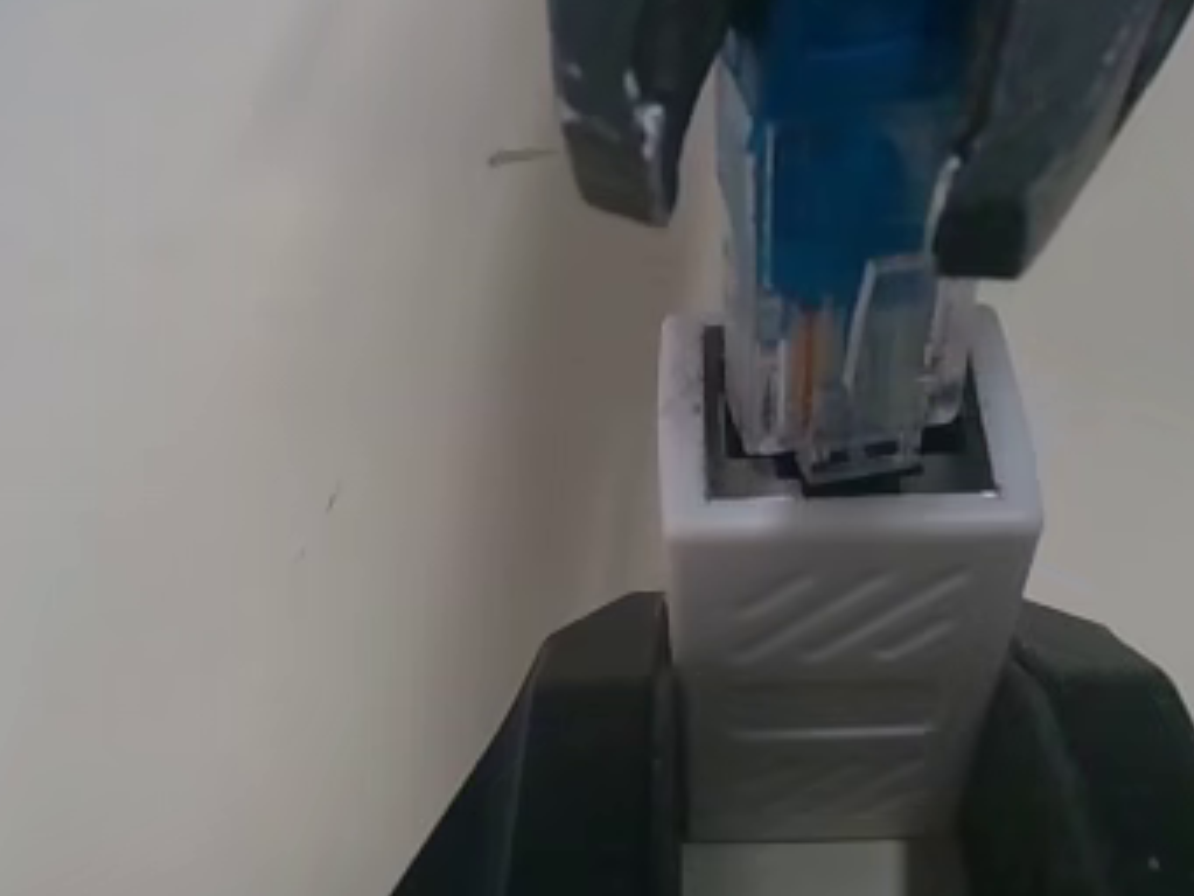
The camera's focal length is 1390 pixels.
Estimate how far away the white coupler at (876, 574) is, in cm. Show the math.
True span ≈ 1.9 cm
Opposite edges: (669, 579), (1026, 572)
Span in the image = √((1026 - 669)² + (579 - 572)²) = 357 px
Distance from the camera = focal length × true span / span in the image = 1390 × 1.9 / 357 = 7.4 cm
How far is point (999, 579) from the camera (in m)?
0.075
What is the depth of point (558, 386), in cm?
13.1
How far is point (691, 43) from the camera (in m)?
0.057
